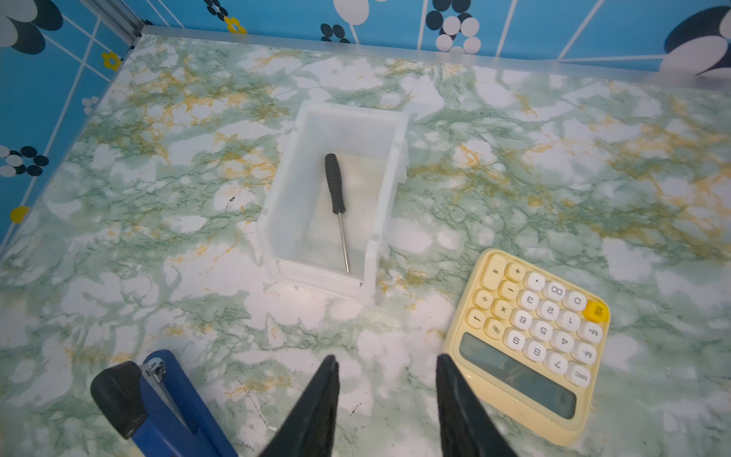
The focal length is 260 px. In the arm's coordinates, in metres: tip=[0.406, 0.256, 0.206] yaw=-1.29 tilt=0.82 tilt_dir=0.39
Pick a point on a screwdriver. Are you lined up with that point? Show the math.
Screwdriver: pixel (336, 198)
Going straight down, the gripper lands at: (398, 337)
Error right in the picture ≈ -0.070 m
Error up in the picture ≈ 0.148 m
Picture right, in the arm's axes = (cos(yaw), sin(yaw)) = (cos(-1.29), sin(-1.29)) = (0.277, -0.961)
Picture up, in the arm's axes = (-sin(yaw), cos(yaw)) = (0.961, 0.277)
Move = error right · picture right + error up · picture up = -0.070 · (0.277, -0.961) + 0.148 · (0.961, 0.277) = (0.123, 0.108) m
Target = tip + move = (0.406, 0.256) + (0.123, 0.108) = (0.529, 0.364) m
Length of the move = √(0.123² + 0.108²) = 0.164 m
Lined up (within 0.02 m)? 0.164 ≥ 0.02, so no
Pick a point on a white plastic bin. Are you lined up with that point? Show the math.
White plastic bin: pixel (352, 114)
Going straight down, the gripper lands at: (398, 337)
Error right in the picture ≈ -0.037 m
Error up in the picture ≈ 0.207 m
Picture right, in the arm's axes = (cos(yaw), sin(yaw)) = (cos(-1.29), sin(-1.29)) = (0.277, -0.961)
Picture up, in the arm's axes = (-sin(yaw), cos(yaw)) = (0.961, 0.277)
Move = error right · picture right + error up · picture up = -0.037 · (0.277, -0.961) + 0.207 · (0.961, 0.277) = (0.189, 0.093) m
Target = tip + move = (0.406, 0.256) + (0.189, 0.093) = (0.595, 0.349) m
Length of the move = √(0.189² + 0.093²) = 0.211 m
Lined up (within 0.02 m)? 0.211 ≥ 0.02, so no
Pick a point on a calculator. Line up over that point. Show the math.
Calculator: pixel (530, 344)
Going straight down, the gripper lands at: (398, 337)
Error right in the picture ≈ 0.120 m
Error up in the picture ≈ -0.005 m
Picture right, in the arm's axes = (cos(yaw), sin(yaw)) = (cos(-1.29), sin(-1.29)) = (0.277, -0.961)
Picture up, in the arm's axes = (-sin(yaw), cos(yaw)) = (0.961, 0.277)
Move = error right · picture right + error up · picture up = 0.120 · (0.277, -0.961) + (-0.005) · (0.961, 0.277) = (0.028, -0.117) m
Target = tip + move = (0.406, 0.256) + (0.028, -0.117) = (0.434, 0.139) m
Length of the move = √(0.028² + (-0.117)²) = 0.120 m
Lined up before moving (within 0.02 m)? 0.120 ≥ 0.02, so no
